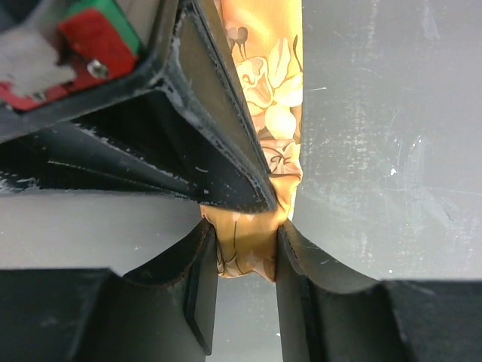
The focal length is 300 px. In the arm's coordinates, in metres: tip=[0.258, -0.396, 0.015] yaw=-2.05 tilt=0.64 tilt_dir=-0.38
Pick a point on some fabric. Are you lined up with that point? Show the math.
Fabric: pixel (263, 28)
Where the gripper would land, going straight down: (246, 219)
Gap right in the image: about 0.008 m
Gap up in the image: about 0.086 m
Image right, in the arm's axes = (cos(yaw), sin(yaw)) = (cos(-2.05), sin(-2.05)) = (-0.461, -0.887)
Image up, in the arm's axes = (-sin(yaw), cos(yaw)) = (0.887, -0.461)
Move = gap right * image right + gap up * image up = 0.008 * (-0.461, -0.887) + 0.086 * (0.887, -0.461) = (0.073, -0.047) m
Goal = tip + move = (0.258, -0.396) + (0.073, -0.047) = (0.331, -0.443) m
Distance to move = sqrt(0.073^2 + (-0.047)^2) = 0.087 m
Lined up (within 0.02 m)? 0.087 >= 0.02, so no
